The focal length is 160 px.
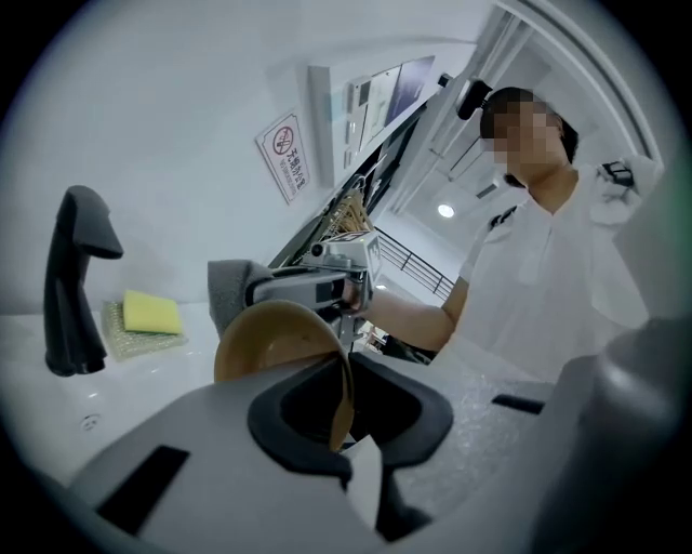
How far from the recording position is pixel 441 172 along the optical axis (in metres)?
3.91

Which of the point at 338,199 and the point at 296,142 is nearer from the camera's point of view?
the point at 296,142

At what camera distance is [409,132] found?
3.12 m

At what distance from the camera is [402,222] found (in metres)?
5.60

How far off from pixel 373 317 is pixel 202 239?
14.87 inches

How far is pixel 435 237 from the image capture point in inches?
215.64

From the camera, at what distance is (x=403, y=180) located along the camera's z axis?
14.631 ft

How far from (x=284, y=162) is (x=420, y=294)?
5.41m

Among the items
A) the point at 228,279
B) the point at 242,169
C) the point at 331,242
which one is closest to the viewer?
the point at 228,279

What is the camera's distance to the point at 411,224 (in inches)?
220.02

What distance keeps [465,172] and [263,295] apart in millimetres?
5419

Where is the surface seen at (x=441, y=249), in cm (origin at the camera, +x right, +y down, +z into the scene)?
(349.0, -87.8, 534.0)

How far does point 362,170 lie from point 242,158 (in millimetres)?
1989

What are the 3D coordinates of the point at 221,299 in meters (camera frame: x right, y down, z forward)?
(-0.088, 0.018, 0.100)

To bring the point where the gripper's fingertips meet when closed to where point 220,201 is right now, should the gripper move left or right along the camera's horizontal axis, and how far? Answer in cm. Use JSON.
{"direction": "left", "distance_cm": 25.3}

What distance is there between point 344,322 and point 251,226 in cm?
35.9

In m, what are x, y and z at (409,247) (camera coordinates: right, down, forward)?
(2.266, -0.934, 5.468)

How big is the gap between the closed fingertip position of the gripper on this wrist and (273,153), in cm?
40.8

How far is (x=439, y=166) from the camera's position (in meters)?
3.79

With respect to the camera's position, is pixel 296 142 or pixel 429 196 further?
pixel 429 196

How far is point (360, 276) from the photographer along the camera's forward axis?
0.19 meters

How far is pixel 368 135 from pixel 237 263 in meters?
0.71

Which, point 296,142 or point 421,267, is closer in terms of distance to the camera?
point 296,142

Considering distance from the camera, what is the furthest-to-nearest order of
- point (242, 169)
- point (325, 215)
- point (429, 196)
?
point (429, 196) > point (325, 215) > point (242, 169)

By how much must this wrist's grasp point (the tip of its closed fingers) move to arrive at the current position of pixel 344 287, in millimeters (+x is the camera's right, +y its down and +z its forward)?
(-8, -38, 72)

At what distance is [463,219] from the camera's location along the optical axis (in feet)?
14.93

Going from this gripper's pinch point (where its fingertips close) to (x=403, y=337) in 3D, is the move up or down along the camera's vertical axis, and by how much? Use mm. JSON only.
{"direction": "down", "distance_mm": 72}
